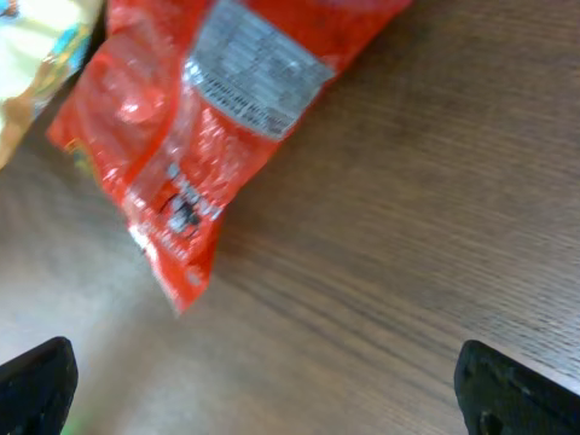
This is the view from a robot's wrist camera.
What's the distance from my viewpoint to the spot at pixel (286, 290)?
[a] 8.1 centimeters
[b] 12.4 centimeters
[c] 28.9 centimeters
[d] 18.9 centimeters
Answer: [d] 18.9 centimeters
Tell me whether the spot at pixel (471, 367) is closer to the camera than the spot at pixel (135, 123).
[a] No
[b] Yes
Answer: [b] Yes
Tell me if the spot at pixel (207, 248) is beyond 20 centimeters from the camera.
[a] Yes
[b] No
Answer: [b] No
10 centimeters: is the spot at pixel (68, 114) farther than that from the camera?
[a] No
[b] Yes
Answer: [b] Yes
distance from camera to the spot at pixel (446, 280)?
[a] 2.6 centimeters
[b] 8.7 centimeters
[c] 4.8 centimeters
[d] 15.8 centimeters
Answer: [d] 15.8 centimeters
